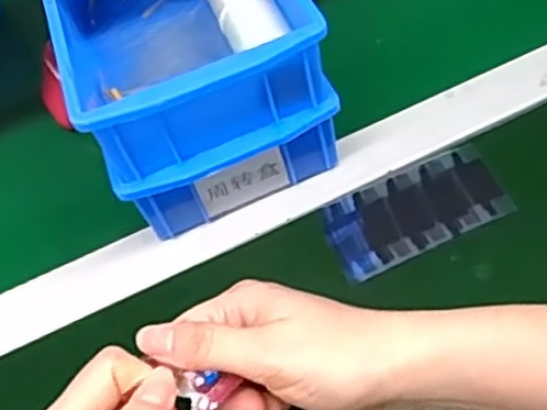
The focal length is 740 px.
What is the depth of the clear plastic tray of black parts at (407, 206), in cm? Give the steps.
Edges: (331, 248), (492, 173)
Physical span ≈ 10.6 cm
Span in the image = √((492 - 331)² + (248 - 173)²) = 178 px
Depth = focal length × physical span / span in the image = 740 × 10.6 / 178 = 44.1 cm
